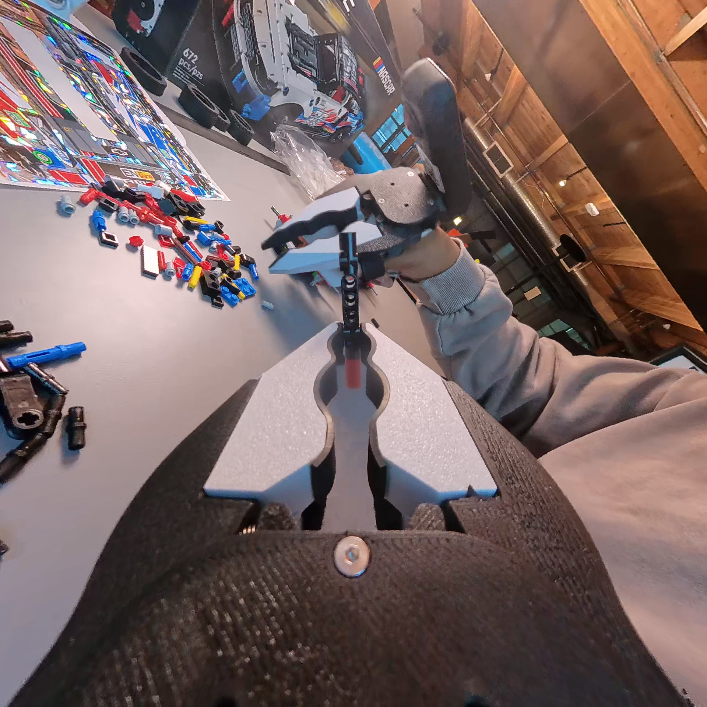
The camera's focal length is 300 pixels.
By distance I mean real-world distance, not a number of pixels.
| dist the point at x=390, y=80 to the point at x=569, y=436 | 70.8 cm |
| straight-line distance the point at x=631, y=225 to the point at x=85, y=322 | 521.8 cm |
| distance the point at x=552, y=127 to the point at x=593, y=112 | 169.1 cm |
